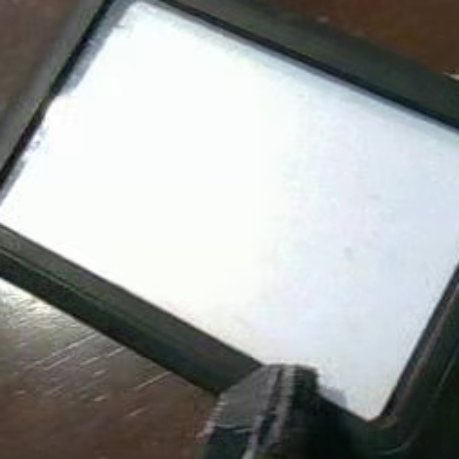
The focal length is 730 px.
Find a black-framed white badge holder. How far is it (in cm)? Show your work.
Pixel: (234, 185)
Edges: (193, 379), (372, 45)
Size in the image = sqrt((372 - 193)^2 + (379 - 45)^2) = 379 px
True size ≈ 6.3 cm
Distance from the camera = focal length * true size / size in the image = 730 * 6.3 / 379 = 12.1 cm
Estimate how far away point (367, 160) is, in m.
0.12
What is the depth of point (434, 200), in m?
0.11
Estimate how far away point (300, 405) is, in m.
0.10
